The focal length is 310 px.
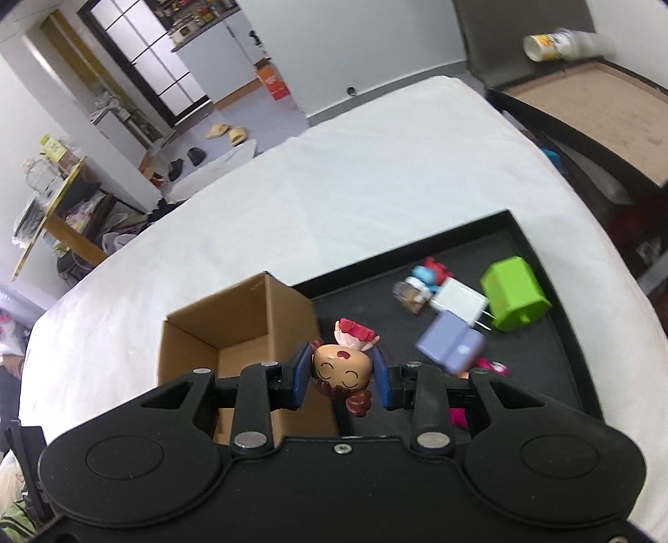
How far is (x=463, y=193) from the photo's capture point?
0.355 metres

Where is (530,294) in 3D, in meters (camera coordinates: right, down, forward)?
(0.155, 0.013, 0.223)

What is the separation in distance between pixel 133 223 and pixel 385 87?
60.74 inches

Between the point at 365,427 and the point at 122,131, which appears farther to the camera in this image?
the point at 122,131

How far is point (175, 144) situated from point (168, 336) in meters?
2.668

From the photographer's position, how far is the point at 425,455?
2.06 inches

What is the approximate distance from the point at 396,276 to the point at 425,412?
274 mm

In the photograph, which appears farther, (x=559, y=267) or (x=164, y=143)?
(x=164, y=143)

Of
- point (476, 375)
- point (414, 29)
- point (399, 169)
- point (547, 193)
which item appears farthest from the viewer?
point (414, 29)

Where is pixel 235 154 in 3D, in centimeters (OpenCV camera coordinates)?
(-61.3, -70.4, 159.3)

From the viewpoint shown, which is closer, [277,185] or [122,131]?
[277,185]

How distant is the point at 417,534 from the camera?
34mm

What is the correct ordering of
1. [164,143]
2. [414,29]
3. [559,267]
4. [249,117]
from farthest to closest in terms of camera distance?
[164,143]
[249,117]
[414,29]
[559,267]

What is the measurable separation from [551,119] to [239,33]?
2.423 meters

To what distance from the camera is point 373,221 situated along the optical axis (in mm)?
393

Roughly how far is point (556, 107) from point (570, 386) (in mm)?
467

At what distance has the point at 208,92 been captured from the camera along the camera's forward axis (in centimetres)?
210.7

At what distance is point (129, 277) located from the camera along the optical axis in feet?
1.989

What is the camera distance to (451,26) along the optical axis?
3.450 ft

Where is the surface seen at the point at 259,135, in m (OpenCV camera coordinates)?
(-0.487, -0.840, 1.637)

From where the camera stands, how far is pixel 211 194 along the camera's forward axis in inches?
23.97

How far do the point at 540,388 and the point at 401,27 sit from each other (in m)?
1.515

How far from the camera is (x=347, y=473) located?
0.048 metres
